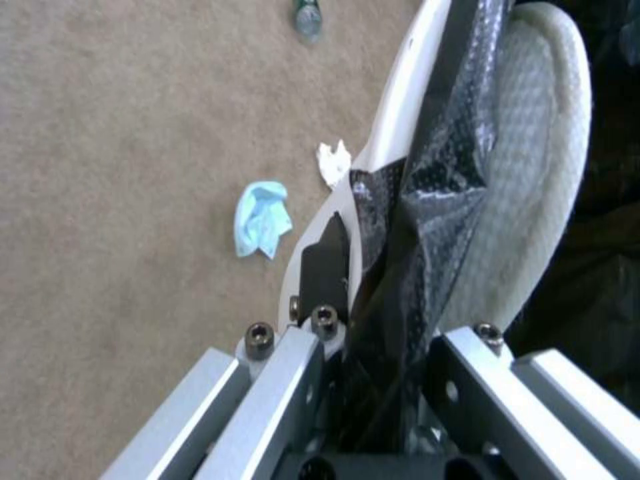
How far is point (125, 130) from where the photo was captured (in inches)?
18.97

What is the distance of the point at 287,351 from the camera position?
0.276 ft

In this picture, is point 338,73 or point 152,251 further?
point 338,73

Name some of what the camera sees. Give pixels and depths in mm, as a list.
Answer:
- blue mask (262,219): 521 mm
- white tissue (333,161): 658 mm

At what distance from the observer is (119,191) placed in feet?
1.490

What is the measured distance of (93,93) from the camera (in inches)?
18.60

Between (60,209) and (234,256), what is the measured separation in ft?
0.742

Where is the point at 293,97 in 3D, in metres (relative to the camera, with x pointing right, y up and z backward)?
(-0.053, 0.221, -0.682)

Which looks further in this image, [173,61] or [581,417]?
[173,61]

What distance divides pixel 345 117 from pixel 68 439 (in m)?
0.638

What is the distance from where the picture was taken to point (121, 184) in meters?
0.457

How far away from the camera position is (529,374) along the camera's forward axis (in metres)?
0.081

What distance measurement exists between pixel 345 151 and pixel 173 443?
649 millimetres

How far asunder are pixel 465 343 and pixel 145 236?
465 mm

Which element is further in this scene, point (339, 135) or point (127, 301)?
point (339, 135)

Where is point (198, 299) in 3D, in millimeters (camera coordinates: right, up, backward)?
(-173, -65, -467)

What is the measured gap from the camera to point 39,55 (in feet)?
1.473

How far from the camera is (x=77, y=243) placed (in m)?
0.410
